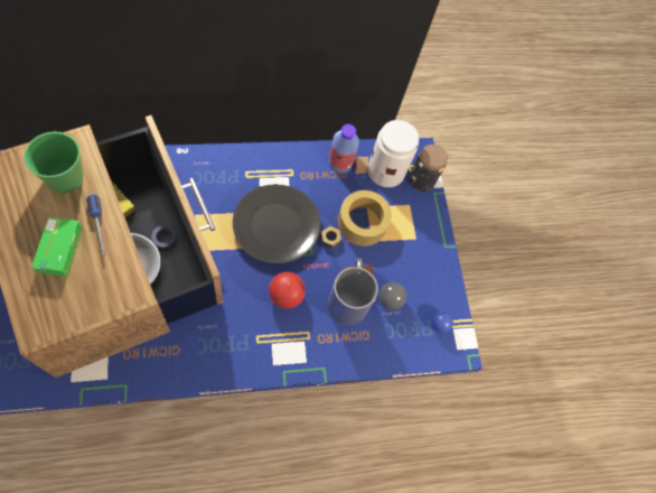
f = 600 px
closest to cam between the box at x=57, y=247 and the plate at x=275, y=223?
box
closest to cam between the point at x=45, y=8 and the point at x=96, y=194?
point at x=96, y=194
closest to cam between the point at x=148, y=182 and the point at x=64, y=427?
point at x=148, y=182
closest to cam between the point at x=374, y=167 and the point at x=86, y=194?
point at x=86, y=194
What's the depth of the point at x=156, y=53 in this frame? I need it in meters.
1.41
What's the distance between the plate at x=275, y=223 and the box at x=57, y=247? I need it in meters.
0.45
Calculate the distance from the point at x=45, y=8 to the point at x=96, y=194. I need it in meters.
0.48
